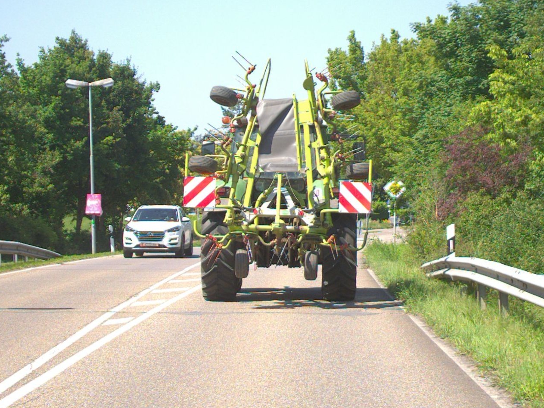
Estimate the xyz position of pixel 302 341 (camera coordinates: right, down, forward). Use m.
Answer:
(0.32, 1.44, 15.51)

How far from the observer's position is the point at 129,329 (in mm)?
16731

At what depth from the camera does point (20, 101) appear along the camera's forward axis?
6295 centimetres

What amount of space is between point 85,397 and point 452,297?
10.1m

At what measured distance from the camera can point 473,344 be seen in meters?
14.1

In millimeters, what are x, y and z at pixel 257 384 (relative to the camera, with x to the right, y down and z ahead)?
(-117, 1429, 11769)

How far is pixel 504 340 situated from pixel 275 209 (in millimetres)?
6405

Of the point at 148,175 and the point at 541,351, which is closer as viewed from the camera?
the point at 541,351

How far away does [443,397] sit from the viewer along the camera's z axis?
35.7ft

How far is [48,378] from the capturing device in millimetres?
12013

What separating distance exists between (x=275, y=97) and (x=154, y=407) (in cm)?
1112

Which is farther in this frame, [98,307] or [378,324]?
[98,307]

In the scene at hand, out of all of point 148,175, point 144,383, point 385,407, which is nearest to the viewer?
point 385,407

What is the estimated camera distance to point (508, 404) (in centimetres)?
1049

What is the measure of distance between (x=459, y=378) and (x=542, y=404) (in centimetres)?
209

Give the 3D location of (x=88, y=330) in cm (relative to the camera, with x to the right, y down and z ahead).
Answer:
(-206, 141, 1659)

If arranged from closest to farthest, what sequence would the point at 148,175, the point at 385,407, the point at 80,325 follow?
the point at 385,407 < the point at 80,325 < the point at 148,175

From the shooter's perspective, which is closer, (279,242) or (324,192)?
(324,192)

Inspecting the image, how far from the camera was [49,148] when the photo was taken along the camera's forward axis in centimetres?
6288

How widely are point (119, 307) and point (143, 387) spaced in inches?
360

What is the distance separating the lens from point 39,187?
71142mm

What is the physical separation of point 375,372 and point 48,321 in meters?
6.35

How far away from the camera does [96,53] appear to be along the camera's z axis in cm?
7721
